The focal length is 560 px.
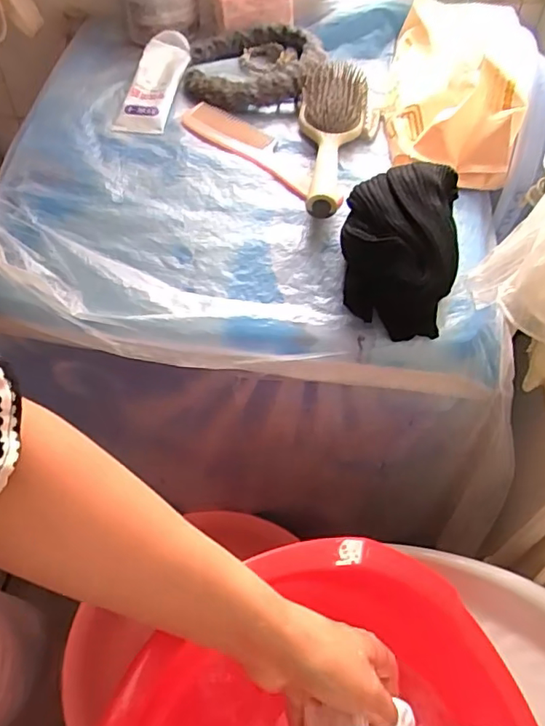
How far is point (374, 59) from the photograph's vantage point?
69.3 cm

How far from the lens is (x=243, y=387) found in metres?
0.538

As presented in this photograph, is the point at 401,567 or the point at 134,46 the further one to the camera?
the point at 134,46

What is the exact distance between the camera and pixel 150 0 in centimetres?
67.2

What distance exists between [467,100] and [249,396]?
0.357 meters

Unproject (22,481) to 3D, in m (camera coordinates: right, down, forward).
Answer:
(-0.127, 0.060, 0.280)

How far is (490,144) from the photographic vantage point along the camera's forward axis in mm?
552

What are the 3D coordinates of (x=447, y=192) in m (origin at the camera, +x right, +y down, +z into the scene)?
(0.154, -0.151, 0.501)

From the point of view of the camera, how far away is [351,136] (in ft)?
1.950

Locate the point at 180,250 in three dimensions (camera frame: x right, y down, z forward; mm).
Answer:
(-90, -109, 540)

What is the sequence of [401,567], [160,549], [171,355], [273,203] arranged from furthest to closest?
[273,203] → [171,355] → [401,567] → [160,549]

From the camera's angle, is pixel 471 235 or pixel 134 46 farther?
pixel 134 46

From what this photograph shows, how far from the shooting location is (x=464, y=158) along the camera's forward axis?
0.566 m

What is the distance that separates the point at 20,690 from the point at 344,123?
2.541 ft

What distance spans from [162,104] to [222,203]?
165 millimetres

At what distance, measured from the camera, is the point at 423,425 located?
22.41 inches

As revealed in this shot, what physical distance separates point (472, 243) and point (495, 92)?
0.145 metres

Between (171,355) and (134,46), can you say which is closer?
(171,355)

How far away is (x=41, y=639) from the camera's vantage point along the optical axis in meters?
0.781

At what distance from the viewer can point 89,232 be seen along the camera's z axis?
545 mm

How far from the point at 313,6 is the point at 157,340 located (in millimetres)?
501

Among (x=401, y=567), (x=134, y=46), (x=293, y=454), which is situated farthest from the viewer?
(x=134, y=46)

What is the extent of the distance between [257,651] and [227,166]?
44.8 cm
